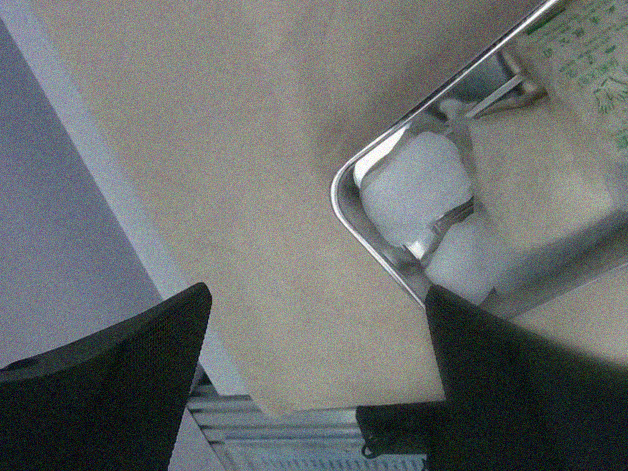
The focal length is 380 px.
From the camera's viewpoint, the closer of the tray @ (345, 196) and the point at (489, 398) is the point at (489, 398).
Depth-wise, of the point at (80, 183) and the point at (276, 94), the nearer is the point at (276, 94).
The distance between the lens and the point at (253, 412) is 450 mm.
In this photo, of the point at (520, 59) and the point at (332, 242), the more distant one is the point at (332, 242).
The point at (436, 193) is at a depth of 276 mm.
